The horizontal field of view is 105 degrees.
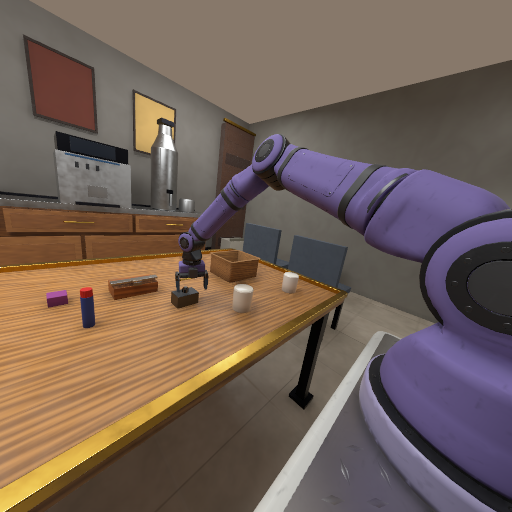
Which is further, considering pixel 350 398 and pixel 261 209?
pixel 261 209

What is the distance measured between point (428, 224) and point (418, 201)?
0.094 ft

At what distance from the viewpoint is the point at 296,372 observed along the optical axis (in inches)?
59.08

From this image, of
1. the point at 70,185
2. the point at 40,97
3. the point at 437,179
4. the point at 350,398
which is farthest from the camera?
the point at 40,97

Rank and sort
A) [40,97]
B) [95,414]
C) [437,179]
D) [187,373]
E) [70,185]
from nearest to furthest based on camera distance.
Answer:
1. [437,179]
2. [95,414]
3. [187,373]
4. [70,185]
5. [40,97]

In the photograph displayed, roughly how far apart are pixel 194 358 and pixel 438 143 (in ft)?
11.626

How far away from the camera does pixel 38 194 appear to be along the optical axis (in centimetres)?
255.8

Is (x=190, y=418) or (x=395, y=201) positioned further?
(x=190, y=418)

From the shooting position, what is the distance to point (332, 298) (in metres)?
0.995

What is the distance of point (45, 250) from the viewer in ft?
7.053

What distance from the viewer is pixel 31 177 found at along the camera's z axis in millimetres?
2479

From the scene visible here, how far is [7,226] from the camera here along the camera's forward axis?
192.0cm

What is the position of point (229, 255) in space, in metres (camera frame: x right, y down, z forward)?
(-0.171, -0.003, 1.266)

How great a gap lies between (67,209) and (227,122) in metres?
3.165

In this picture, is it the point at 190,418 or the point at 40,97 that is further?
the point at 40,97

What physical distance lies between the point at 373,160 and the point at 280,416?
11.136 ft

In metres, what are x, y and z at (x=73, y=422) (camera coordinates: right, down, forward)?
(-0.332, 0.303, 0.356)

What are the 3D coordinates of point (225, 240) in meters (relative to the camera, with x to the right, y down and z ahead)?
(-0.687, -0.349, 4.407)

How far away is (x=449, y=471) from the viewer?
165mm

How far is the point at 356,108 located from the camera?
3039 millimetres

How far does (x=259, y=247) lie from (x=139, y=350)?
75.44 inches

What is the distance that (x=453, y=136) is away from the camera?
235.9 cm

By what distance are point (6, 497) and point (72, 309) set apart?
533 millimetres
